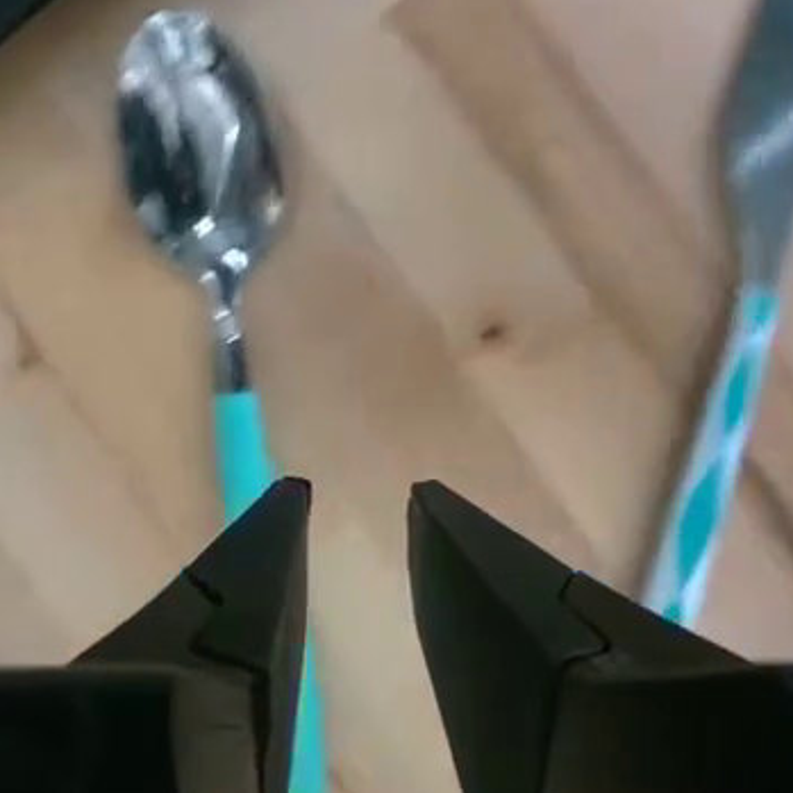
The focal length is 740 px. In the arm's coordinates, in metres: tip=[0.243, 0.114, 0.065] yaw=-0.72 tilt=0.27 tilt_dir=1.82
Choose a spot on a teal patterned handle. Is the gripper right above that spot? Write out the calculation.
Teal patterned handle: pixel (728, 412)
Spot straight below the gripper: (414, 410)
Gap right in the picture ≈ 0.070 m
Gap up in the picture ≈ 0.004 m
Picture right, in the arm's axes = (cos(yaw), sin(yaw)) = (cos(-0.72), sin(-0.72)) = (0.752, -0.659)
Picture up, in the arm's axes = (-sin(yaw), cos(yaw)) = (0.659, 0.752)
Move = gap right × picture right + gap up × picture up = 0.070 × (0.752, -0.659) + 0.004 × (0.659, 0.752) = (0.055, -0.043) m
New position = tip + move = (0.243, 0.114) + (0.055, -0.043) = (0.298, 0.071) m
Length of the move = √(0.055² + (-0.043)²) = 0.070 m
Lined up (within 0.02 m)? 0.070 ≥ 0.02, so no
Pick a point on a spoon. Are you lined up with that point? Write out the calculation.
Spoon: pixel (203, 169)
Spot straight below the gripper: (414, 410)
Gap right in the picture ≈ -0.049 m
Gap up in the picture ≈ 0.057 m
Picture right, in the arm's axes = (cos(yaw), sin(yaw)) = (cos(-0.72), sin(-0.72)) = (0.752, -0.659)
Picture up, in the arm's axes = (-sin(yaw), cos(yaw)) = (0.659, 0.752)
Move = gap right × picture right + gap up × picture up = -0.049 × (0.752, -0.659) + 0.057 × (0.659, 0.752) = (0.001, 0.075) m
New position = tip + move = (0.243, 0.114) + (0.001, 0.075) = (0.244, 0.189) m
Length of the move = √(0.001² + 0.075²) = 0.075 m
Lined up (within 0.02 m)? 0.075 ≥ 0.02, so no
